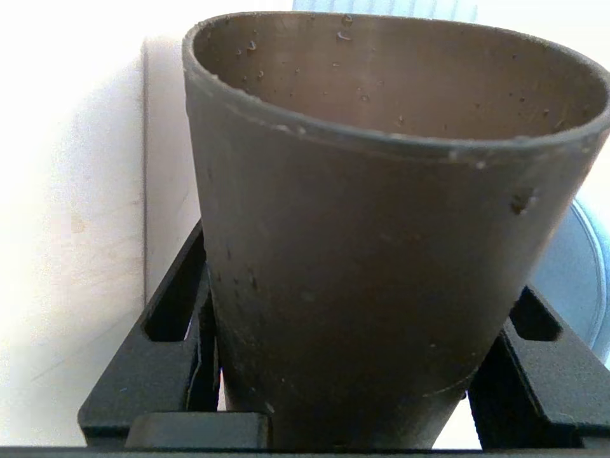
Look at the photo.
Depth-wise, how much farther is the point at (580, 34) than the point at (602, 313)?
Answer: About 407mm further away.
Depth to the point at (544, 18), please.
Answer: Looks like 913mm.
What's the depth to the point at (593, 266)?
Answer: That's 530mm.
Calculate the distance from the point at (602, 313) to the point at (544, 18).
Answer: Roughly 708mm in a straight line.
